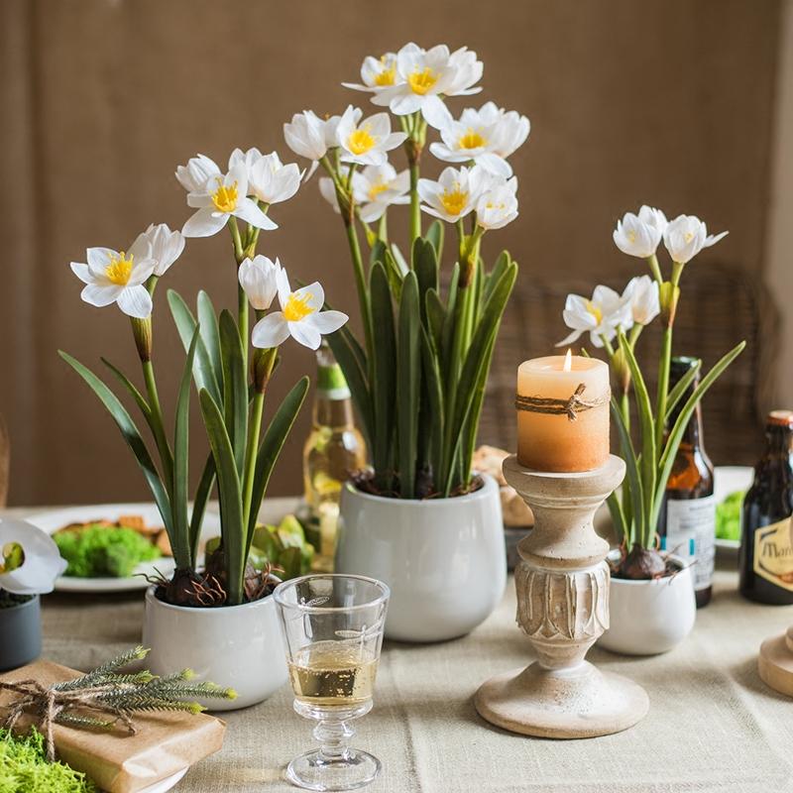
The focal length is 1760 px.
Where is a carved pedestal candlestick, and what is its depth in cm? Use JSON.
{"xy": [563, 614], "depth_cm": 138.9}
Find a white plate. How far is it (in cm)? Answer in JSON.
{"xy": [113, 515], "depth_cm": 189.1}
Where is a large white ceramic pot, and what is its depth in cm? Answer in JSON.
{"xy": [428, 557], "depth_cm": 150.9}
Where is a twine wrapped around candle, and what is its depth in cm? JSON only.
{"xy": [561, 403], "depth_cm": 135.1}
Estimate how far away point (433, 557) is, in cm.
151.0
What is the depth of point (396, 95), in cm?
148.7
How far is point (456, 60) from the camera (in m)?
1.495
